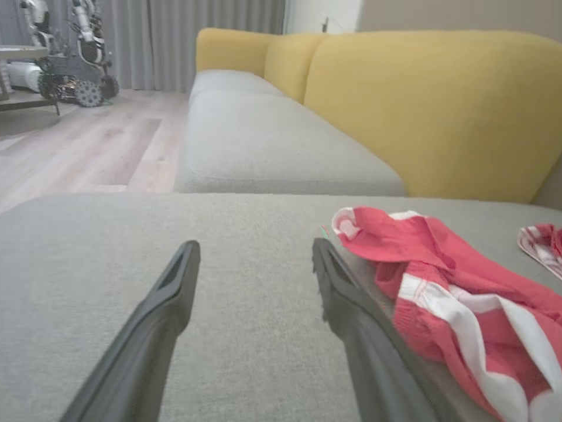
1. Measure the spot at (x=258, y=107) to the spot at (x=301, y=227), straight line.
A) 460 mm
B) 874 mm
B)
2. How far is the spot at (x=287, y=72) from the spot at (x=254, y=312)?
A) 1906 mm
B) 2825 mm
A)
3. What's the length of the vector from the spot at (x=396, y=192) to the spot at (x=141, y=46)?
A) 7214 mm
B) 15452 mm
C) 3368 mm
C)
4. Depth-wise, how much farther is the spot at (x=90, y=59) than the spot at (x=301, y=227)?
A) 1879 mm
B) 1311 mm
A)
